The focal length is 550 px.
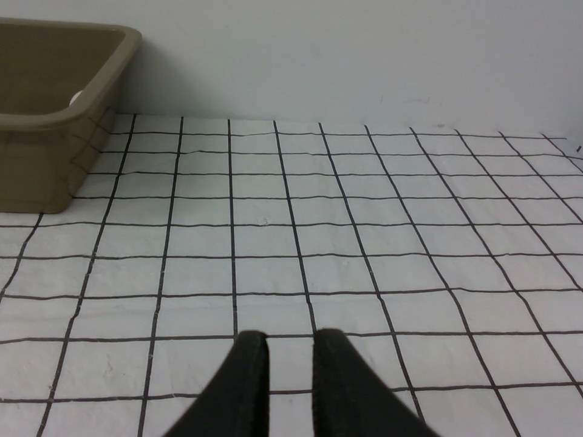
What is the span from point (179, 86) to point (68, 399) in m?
0.371

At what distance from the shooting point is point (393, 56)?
559 millimetres

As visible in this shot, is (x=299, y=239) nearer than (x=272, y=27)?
Yes

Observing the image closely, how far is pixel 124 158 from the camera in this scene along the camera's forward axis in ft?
1.645

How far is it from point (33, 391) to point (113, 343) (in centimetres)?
4.8

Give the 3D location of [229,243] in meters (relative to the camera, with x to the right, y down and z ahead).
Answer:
(-0.045, 0.019, 0.404)

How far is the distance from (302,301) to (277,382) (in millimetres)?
69

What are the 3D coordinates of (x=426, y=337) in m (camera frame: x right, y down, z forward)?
(0.082, 0.073, 0.337)

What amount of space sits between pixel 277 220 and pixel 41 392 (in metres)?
0.212

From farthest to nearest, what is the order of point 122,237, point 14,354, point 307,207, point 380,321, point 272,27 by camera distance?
point 272,27
point 307,207
point 122,237
point 380,321
point 14,354

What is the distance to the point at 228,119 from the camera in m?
0.588

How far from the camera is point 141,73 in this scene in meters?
0.563

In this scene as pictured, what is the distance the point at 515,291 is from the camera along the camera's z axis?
0.382 meters

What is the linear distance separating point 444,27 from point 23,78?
414 millimetres

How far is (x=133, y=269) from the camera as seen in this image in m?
0.371

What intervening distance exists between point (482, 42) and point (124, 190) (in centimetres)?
37.2

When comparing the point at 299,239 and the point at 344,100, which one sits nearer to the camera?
the point at 299,239

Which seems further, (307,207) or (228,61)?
(228,61)

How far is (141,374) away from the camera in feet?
0.975

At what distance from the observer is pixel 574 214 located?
0.472 metres

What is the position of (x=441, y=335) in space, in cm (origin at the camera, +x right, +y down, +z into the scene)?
(9.2, 7.2, 33.9)

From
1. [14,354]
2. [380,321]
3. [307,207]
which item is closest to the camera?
[14,354]

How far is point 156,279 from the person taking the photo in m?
0.364
